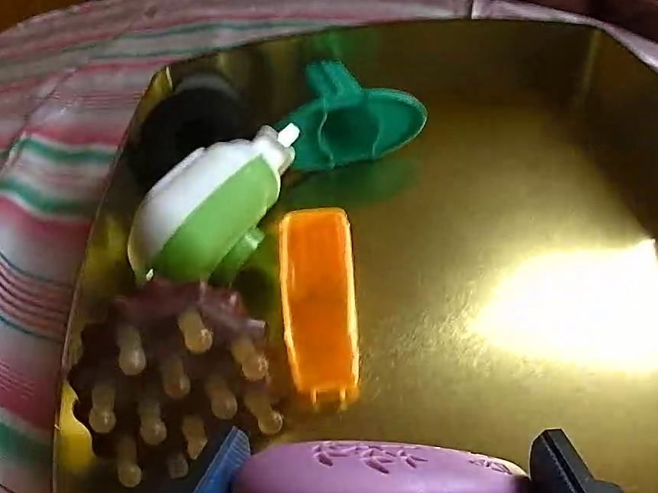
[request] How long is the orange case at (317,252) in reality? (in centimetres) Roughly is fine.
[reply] I'd guess 7 centimetres.
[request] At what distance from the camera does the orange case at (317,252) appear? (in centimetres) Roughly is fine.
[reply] 17 centimetres.
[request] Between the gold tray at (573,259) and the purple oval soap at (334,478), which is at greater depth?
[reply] Looks like the gold tray.
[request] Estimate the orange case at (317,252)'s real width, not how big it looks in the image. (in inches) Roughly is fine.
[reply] Something like 1 inch.
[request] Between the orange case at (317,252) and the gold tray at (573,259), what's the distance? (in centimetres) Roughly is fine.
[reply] Approximately 12 centimetres.
